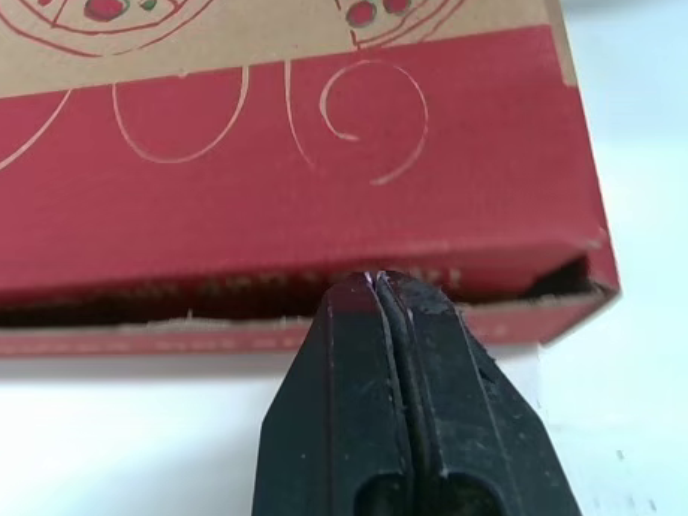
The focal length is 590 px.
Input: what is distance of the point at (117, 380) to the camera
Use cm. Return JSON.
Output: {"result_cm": 14.6}
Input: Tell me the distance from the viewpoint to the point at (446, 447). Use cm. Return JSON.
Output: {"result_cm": 6.0}
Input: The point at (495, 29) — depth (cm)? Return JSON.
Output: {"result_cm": 11.8}
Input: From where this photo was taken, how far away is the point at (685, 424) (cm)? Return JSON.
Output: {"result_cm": 14.1}
